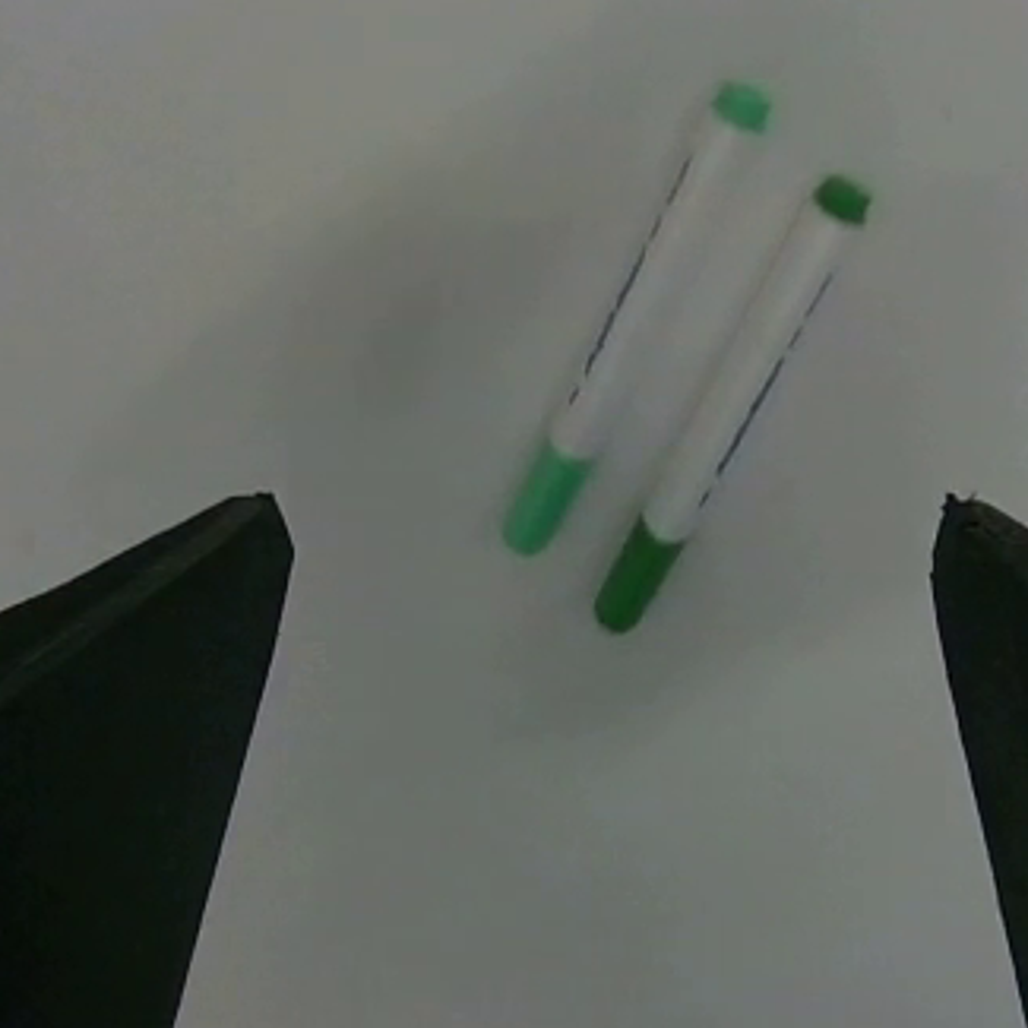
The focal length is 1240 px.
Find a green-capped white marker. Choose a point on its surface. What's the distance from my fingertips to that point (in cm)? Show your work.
Where the fingertips would meet: at (598, 526), depth ≈ 14.9 cm
Green-capped white marker: at (738, 118), depth ≈ 26.1 cm
Ahead = object depth - fingertip depth = 26.1 - 14.9 = 11.2 cm
Right of the fingertips ≈ 2.4 cm
Down from the fingertips ≈ -7.2 cm
Distance = √(ahead² + right² + down²) = √(11.2² + 2.4² + (-7.2)²) = 13.5 cm
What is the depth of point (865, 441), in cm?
28.1
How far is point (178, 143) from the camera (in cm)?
28.9
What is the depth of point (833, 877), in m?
0.323
